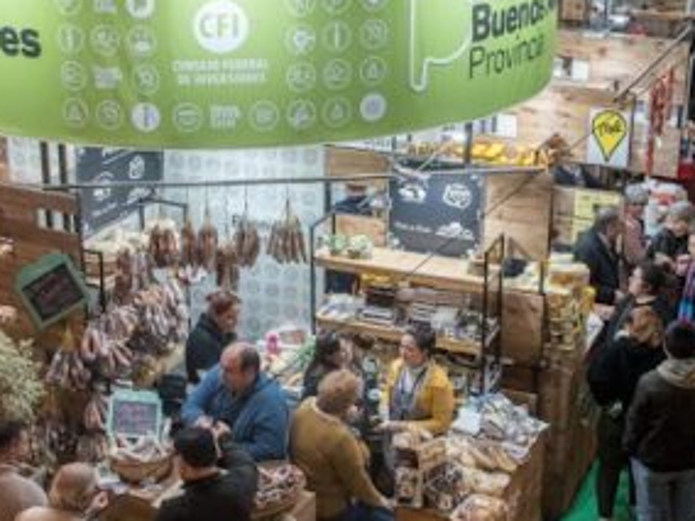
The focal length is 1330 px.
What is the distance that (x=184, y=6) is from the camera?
15.1 feet

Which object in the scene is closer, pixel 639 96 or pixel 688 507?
pixel 688 507

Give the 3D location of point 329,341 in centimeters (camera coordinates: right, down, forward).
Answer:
(-9, 40, 660)

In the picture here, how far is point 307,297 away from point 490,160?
7.06 ft

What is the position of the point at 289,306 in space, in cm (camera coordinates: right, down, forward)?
(-35, 28, 812)

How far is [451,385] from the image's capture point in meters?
6.98

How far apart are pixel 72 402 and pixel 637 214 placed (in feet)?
12.9

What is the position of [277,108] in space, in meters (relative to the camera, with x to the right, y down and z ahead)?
(-0.25, -0.54, 4.74)

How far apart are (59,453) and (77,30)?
279cm

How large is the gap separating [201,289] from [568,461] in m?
2.34

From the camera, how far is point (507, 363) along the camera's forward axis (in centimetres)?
750

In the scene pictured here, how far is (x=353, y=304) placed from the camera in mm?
7782

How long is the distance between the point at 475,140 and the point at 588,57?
1.87 metres

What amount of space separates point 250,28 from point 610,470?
3.55m

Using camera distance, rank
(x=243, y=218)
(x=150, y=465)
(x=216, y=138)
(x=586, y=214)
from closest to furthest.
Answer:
(x=216, y=138), (x=150, y=465), (x=243, y=218), (x=586, y=214)

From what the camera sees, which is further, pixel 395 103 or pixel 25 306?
pixel 25 306

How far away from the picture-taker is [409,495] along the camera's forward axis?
5.84m

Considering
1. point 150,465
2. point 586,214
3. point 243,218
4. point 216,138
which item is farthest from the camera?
point 586,214

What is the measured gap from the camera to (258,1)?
462 cm

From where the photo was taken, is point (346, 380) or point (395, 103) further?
point (346, 380)

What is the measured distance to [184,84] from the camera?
4.69m

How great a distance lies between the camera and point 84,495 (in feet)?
16.7

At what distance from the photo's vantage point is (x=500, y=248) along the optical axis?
7.39m
